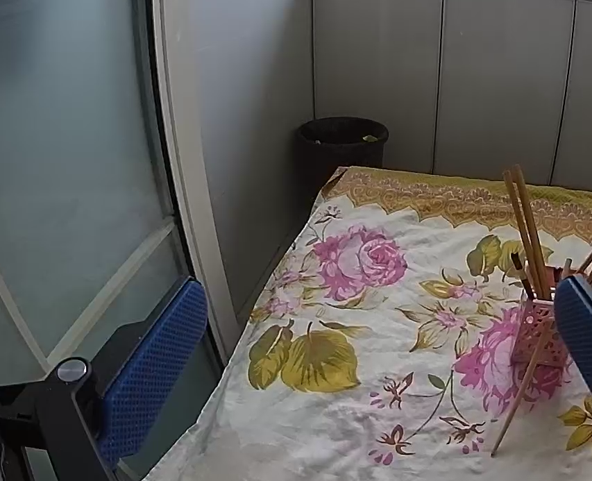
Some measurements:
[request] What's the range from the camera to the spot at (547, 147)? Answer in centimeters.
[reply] Around 115.0 cm.
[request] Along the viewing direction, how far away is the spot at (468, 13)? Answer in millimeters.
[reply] It's about 1015 mm away.
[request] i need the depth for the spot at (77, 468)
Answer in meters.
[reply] It's about 0.057 m away.
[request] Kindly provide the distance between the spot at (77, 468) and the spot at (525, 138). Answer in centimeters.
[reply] Looks like 137.3 cm.
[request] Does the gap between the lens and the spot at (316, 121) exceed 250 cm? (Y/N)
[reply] N
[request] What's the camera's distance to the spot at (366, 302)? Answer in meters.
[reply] Around 0.563 m.
